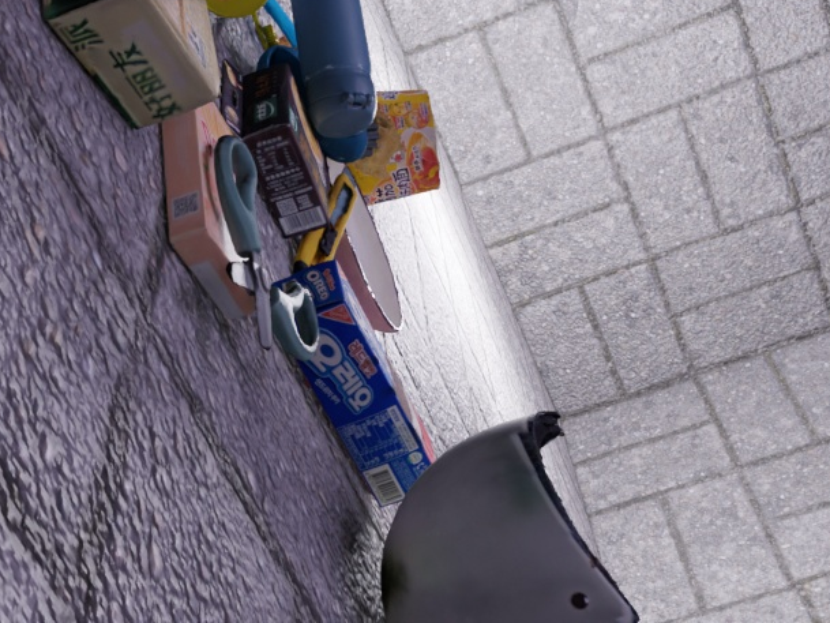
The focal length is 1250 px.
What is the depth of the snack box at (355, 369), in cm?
95.0
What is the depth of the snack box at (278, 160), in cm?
104.5
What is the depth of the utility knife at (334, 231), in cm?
107.0
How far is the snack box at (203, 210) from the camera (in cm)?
81.0
